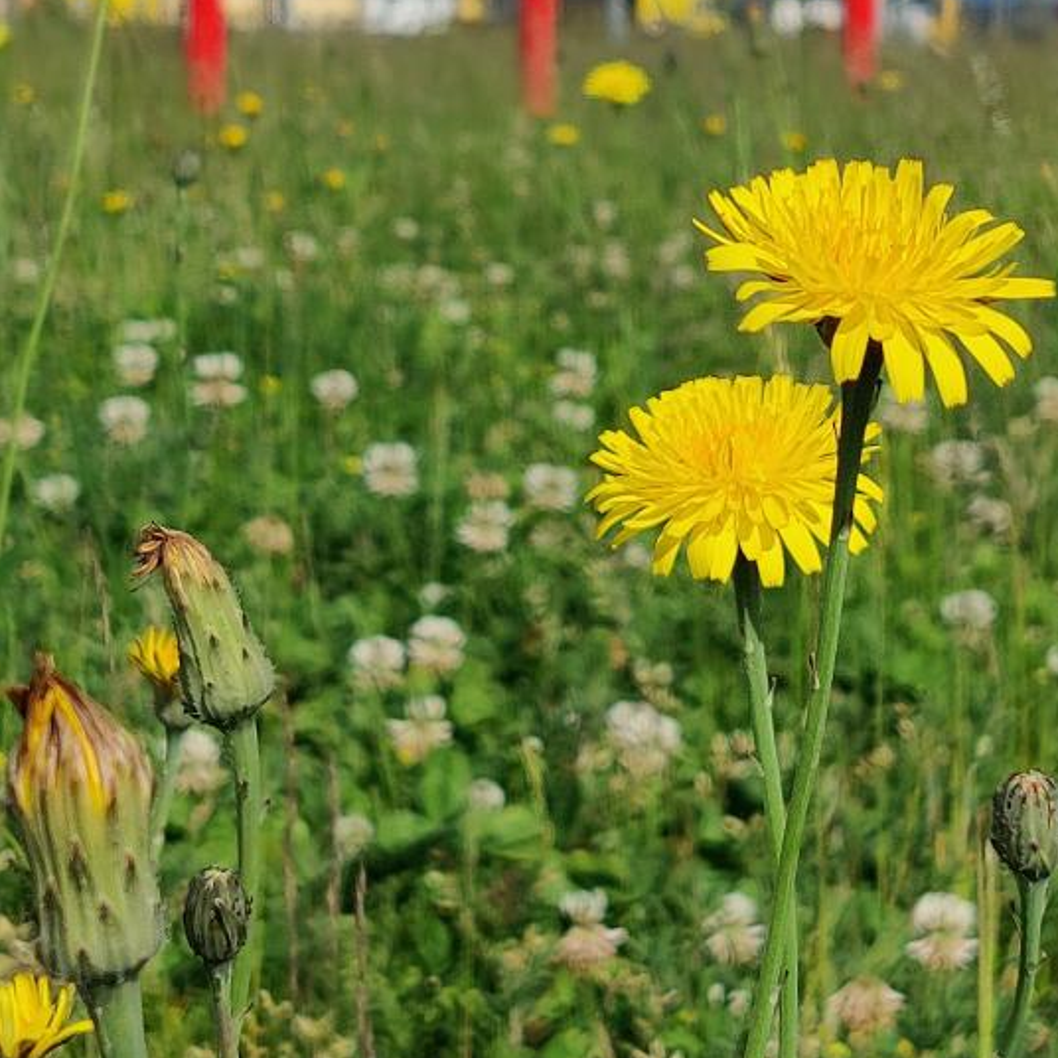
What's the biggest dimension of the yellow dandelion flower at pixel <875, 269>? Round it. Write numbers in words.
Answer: Three centimetres.
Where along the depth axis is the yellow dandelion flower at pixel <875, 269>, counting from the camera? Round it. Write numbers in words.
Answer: Twenty-four centimetres.
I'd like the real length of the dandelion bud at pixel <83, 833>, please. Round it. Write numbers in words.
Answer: Three centimetres.
